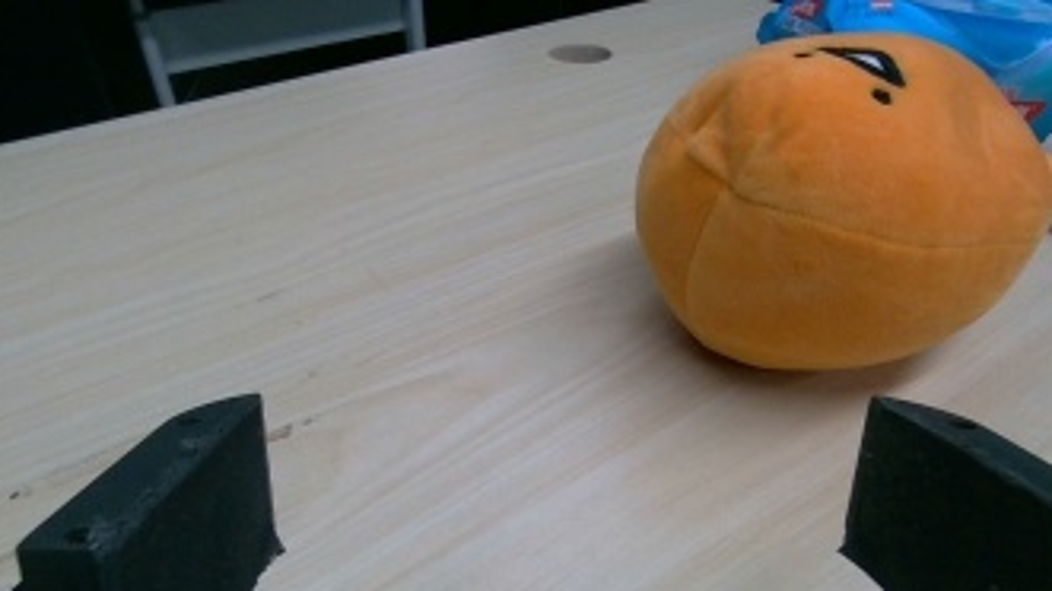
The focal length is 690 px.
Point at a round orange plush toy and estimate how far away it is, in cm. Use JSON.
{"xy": [856, 185], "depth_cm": 18.8}
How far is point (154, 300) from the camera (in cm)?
29.8
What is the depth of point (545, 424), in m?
0.24
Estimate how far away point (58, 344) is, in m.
0.28
